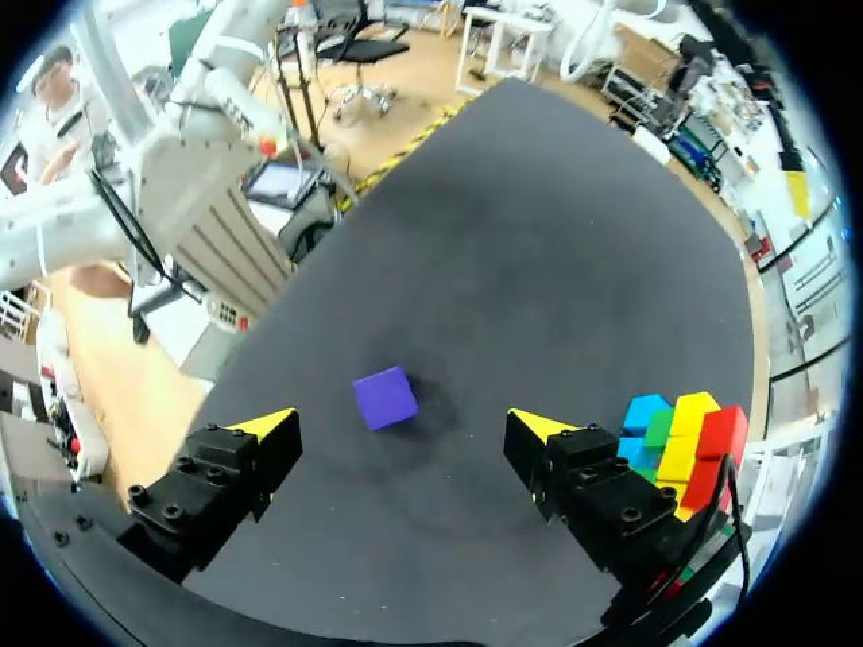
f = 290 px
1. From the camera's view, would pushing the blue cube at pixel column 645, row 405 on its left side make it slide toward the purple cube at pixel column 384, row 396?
No
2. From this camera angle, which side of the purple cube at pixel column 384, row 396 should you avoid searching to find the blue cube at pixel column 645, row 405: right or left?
Left
